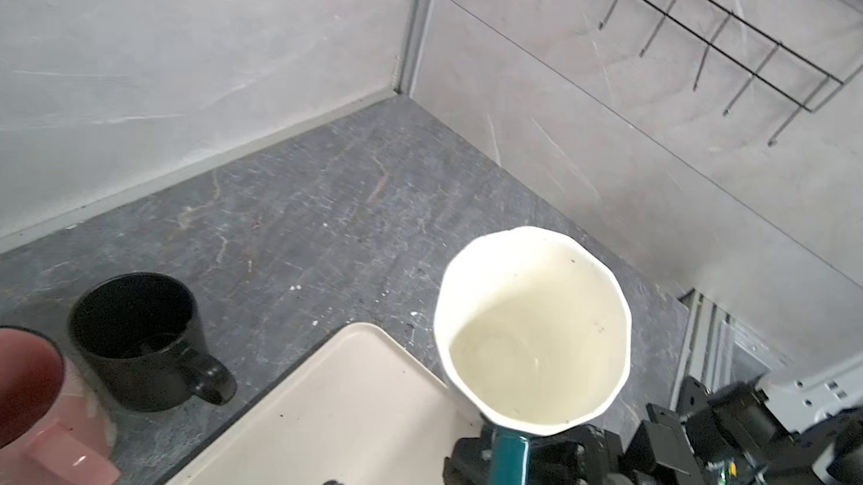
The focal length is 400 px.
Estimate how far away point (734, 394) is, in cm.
47.1
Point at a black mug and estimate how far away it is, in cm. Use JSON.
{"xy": [135, 326], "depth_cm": 37.1}
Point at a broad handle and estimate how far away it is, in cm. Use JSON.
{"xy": [56, 448], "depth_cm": 24.5}
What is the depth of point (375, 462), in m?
0.403
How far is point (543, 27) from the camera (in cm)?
68.4
